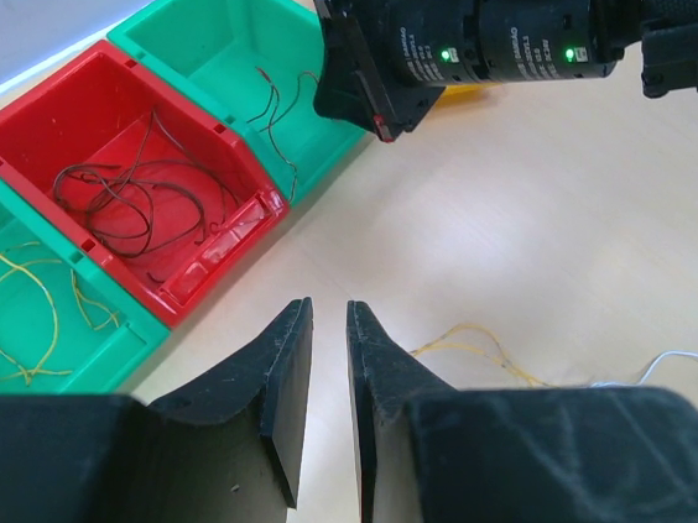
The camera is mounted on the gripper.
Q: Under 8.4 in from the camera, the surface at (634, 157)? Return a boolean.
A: false
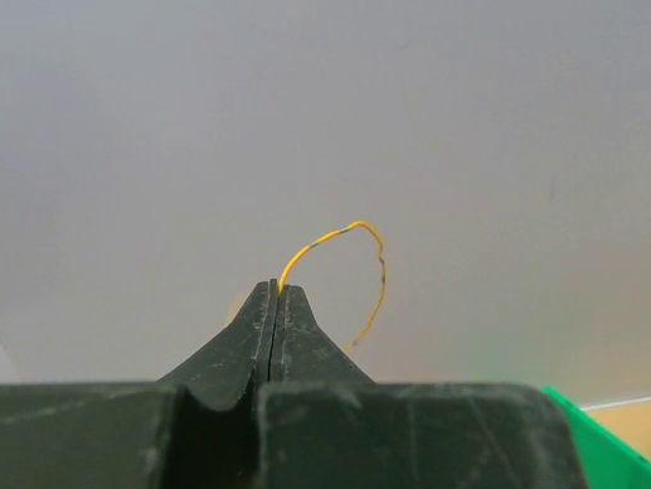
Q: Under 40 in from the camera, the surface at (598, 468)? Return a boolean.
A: true
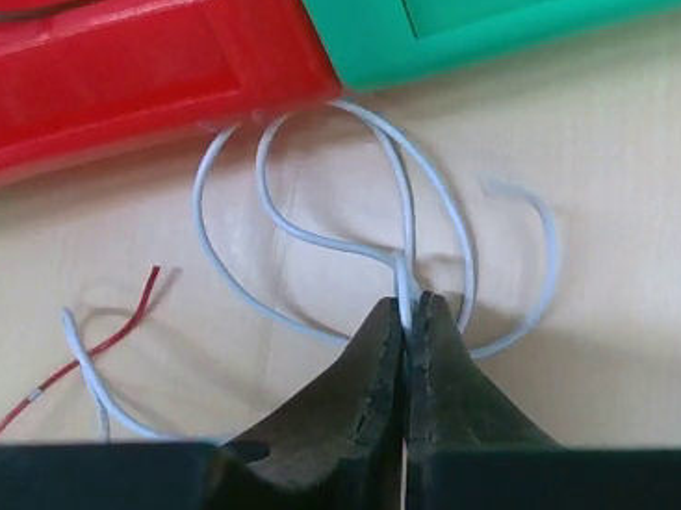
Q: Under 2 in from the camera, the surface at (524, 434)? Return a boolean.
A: false
